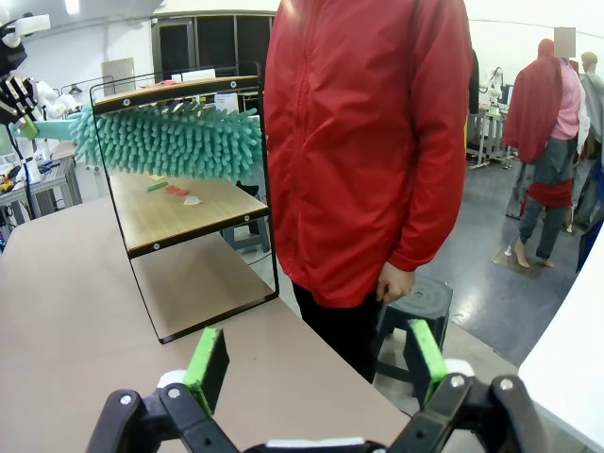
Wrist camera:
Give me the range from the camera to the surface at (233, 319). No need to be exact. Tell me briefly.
From the lens, the surface at (233, 319) is about 51 centimeters away.
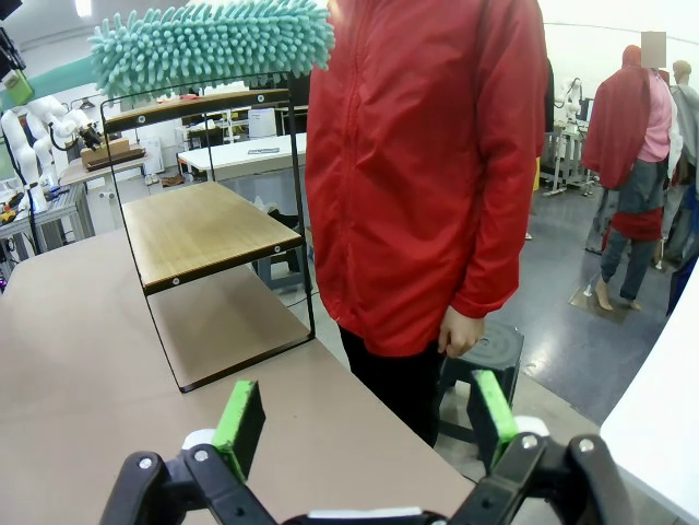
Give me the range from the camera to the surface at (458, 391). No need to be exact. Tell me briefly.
From the lens, the surface at (458, 391) is about 147 centimeters away.
